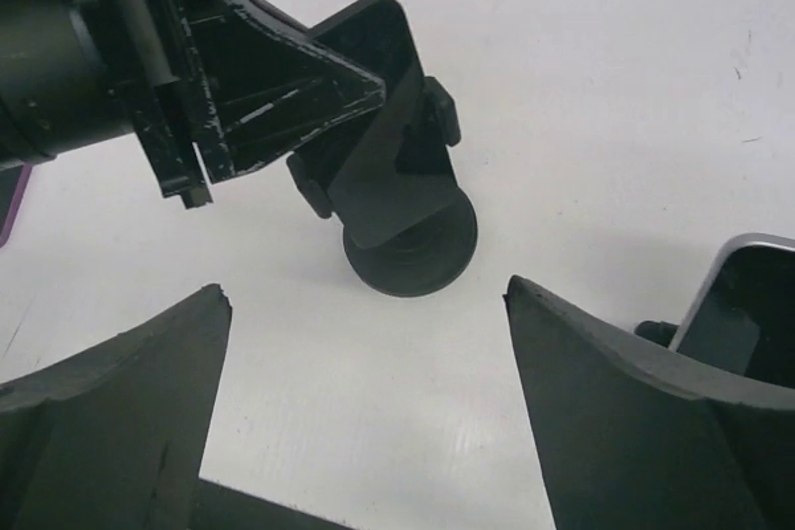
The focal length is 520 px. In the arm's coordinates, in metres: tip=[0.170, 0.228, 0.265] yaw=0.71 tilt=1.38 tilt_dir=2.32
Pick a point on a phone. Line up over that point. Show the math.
Phone: at (737, 330)
Spot straight below the gripper: (450, 420)
Error right in the image ~ 0.145 m
Error up in the image ~ 0.017 m
Image right, in the arm's axes = (cos(yaw), sin(yaw)) = (cos(0.71), sin(0.71)) = (0.758, 0.652)
Image up, in the arm's axes = (-sin(yaw), cos(yaw)) = (-0.652, 0.758)
Move = error right * image right + error up * image up = 0.145 * (0.758, 0.652) + 0.017 * (-0.652, 0.758) = (0.099, 0.107) m
Goal = tip + move = (0.170, 0.228) + (0.099, 0.107) = (0.269, 0.335) m
Distance to move = sqrt(0.099**2 + 0.107**2) = 0.146 m
Lined up before the move (within 0.02 m)? 0.146 >= 0.02, so no
